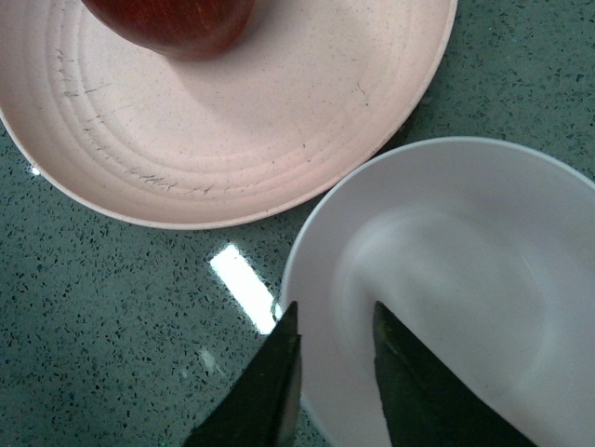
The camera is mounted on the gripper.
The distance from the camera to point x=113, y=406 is 7.0 inches.
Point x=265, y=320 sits 6.8 inches from the camera.
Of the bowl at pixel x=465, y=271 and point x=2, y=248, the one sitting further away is point x=2, y=248.
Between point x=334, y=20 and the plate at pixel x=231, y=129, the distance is 3.0 inches.
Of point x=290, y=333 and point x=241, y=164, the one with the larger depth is point x=241, y=164.
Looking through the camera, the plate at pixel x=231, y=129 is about 7.2 inches away.
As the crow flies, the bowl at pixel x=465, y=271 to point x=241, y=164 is 4.4 inches.
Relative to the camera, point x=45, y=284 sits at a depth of 7.6 inches.
